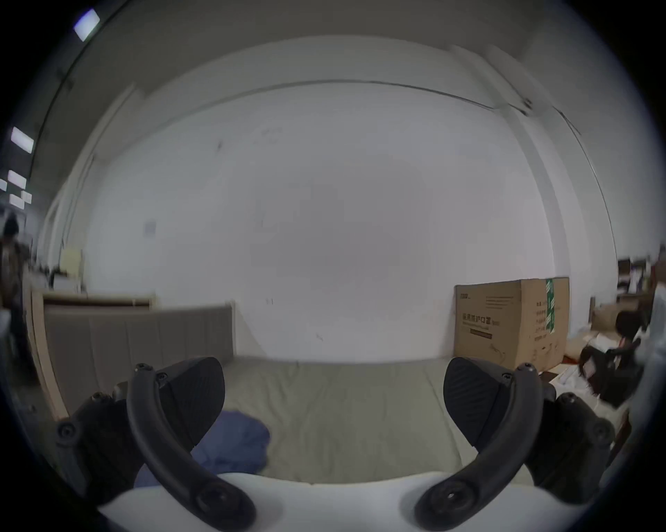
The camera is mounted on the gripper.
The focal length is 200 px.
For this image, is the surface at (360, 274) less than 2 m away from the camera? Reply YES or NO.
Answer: YES.
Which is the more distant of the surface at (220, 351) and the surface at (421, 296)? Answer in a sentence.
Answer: It would be the surface at (421, 296).
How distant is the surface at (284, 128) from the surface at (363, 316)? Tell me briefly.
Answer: Best guess: 1.74 m.
